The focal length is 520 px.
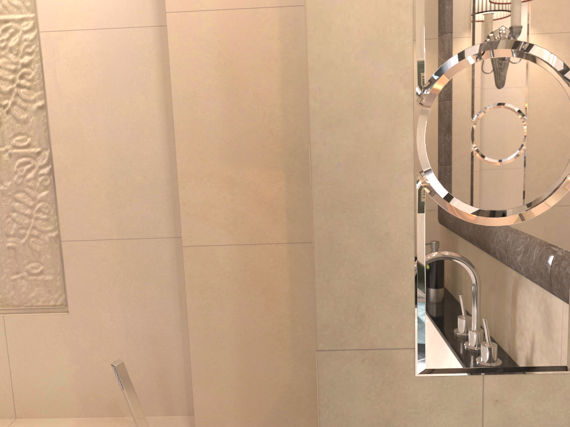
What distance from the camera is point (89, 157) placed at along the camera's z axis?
1.60 metres

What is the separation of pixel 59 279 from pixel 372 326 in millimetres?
1310

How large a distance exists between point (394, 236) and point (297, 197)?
0.77 metres

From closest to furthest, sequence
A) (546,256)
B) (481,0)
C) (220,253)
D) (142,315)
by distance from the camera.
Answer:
(481,0)
(546,256)
(220,253)
(142,315)

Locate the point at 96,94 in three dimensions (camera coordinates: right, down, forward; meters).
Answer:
(-0.57, -0.36, 1.57)

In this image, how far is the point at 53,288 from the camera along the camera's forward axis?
169 centimetres

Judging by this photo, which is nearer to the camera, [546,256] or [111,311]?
[546,256]

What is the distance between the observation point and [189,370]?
1.68 metres

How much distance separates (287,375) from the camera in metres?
1.51

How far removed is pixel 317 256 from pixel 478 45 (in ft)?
1.09

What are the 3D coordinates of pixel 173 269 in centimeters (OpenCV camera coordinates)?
(-36, 18, 164)

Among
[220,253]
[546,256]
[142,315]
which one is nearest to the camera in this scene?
[546,256]

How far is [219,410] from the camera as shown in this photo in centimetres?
154

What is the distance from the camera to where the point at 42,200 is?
5.43 ft

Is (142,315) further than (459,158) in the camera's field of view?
Yes

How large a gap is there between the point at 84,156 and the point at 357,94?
46.8 inches

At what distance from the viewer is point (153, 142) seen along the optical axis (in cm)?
159

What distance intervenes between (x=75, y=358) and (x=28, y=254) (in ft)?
1.22

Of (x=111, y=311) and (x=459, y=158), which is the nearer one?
(x=459, y=158)

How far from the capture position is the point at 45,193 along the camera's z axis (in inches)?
64.9

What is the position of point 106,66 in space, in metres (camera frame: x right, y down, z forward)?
(-0.54, -0.44, 1.56)

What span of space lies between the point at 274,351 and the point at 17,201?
95 centimetres

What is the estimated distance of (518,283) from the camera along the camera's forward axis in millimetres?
673
